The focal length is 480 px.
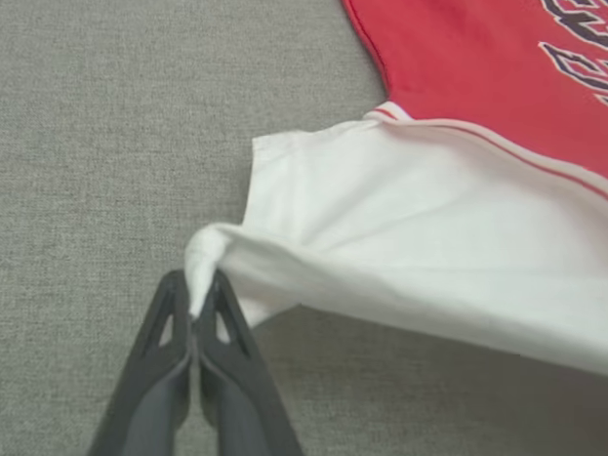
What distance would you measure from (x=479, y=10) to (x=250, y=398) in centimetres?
28.4

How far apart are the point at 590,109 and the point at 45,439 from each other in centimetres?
27.2

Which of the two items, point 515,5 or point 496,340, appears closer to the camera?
point 496,340

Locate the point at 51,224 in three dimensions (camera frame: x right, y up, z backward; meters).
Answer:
(-0.089, 0.002, -0.154)

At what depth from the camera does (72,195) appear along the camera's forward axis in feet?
0.53

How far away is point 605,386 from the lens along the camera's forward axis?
182 millimetres

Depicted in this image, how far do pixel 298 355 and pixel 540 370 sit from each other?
8.1 centimetres

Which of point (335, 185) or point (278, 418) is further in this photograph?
point (335, 185)

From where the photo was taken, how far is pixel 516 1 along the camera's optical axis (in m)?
0.32

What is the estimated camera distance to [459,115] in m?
0.23

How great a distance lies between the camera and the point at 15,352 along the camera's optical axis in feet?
0.42

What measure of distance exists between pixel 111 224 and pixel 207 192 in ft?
0.13

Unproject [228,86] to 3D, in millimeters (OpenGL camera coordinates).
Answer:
(-33, 64, -215)

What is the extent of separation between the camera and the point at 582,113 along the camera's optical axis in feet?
0.84

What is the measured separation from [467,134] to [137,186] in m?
0.14

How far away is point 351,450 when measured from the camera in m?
0.15

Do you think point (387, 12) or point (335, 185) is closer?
point (335, 185)

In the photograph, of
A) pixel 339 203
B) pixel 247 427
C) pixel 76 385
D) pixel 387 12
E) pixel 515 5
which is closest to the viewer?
pixel 247 427

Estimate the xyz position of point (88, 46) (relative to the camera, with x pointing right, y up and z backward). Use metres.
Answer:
(-0.100, 0.087, -0.211)

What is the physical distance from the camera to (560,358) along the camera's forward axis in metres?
0.17

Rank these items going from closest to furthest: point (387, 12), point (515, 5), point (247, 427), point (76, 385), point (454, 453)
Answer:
point (247, 427) < point (76, 385) < point (454, 453) < point (387, 12) < point (515, 5)

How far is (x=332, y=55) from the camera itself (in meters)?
0.24

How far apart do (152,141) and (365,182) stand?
0.08 meters
